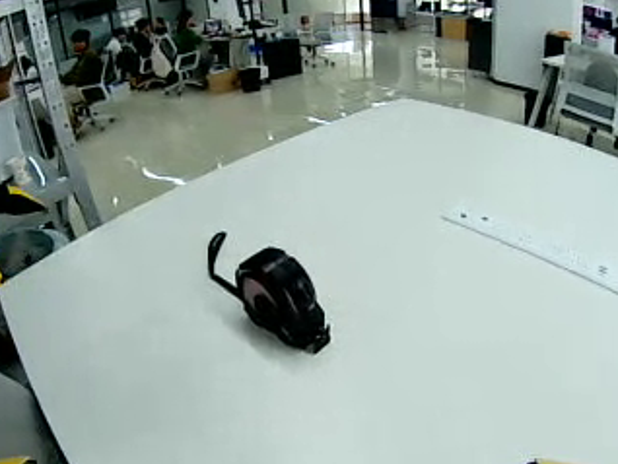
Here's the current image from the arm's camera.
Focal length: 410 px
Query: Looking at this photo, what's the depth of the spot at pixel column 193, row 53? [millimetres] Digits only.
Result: 5094
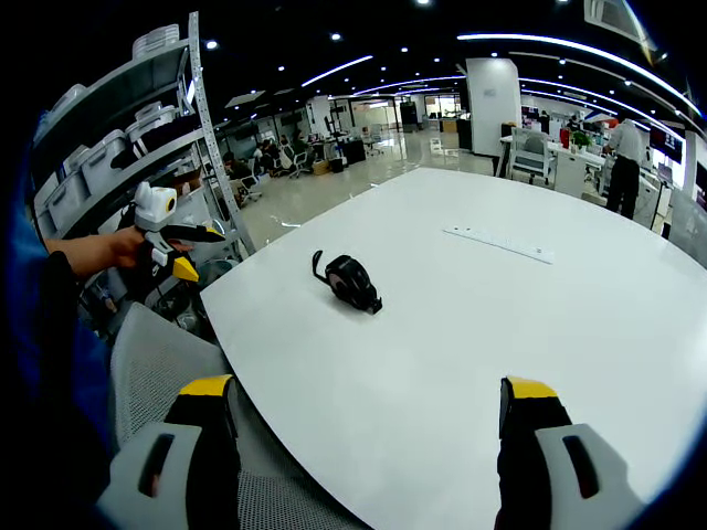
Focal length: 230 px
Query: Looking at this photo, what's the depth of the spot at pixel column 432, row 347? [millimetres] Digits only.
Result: 329
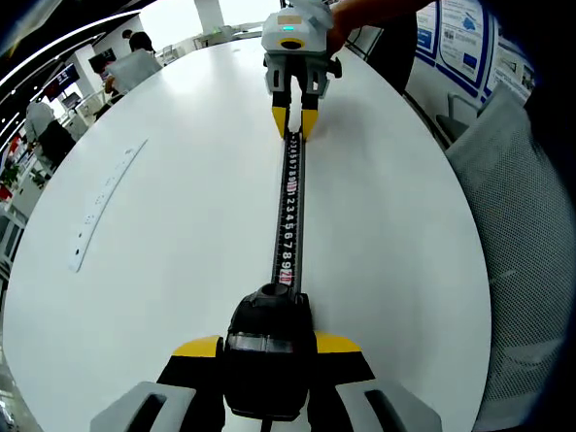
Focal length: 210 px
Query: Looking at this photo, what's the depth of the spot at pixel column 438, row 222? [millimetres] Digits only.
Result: 199
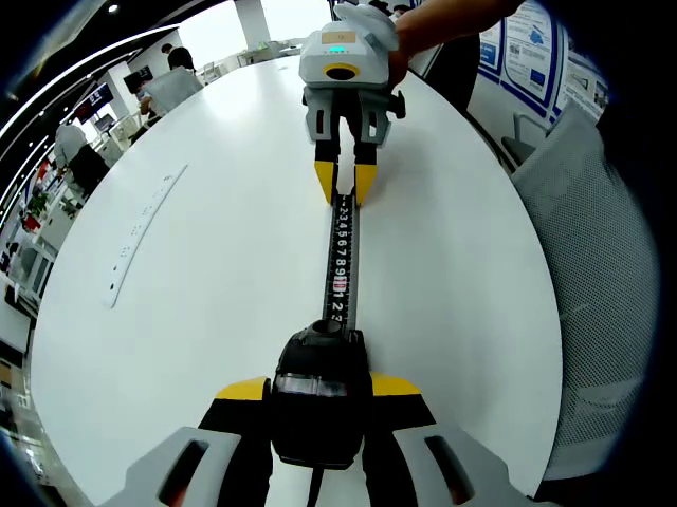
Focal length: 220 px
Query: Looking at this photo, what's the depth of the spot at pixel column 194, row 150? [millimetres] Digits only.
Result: 375
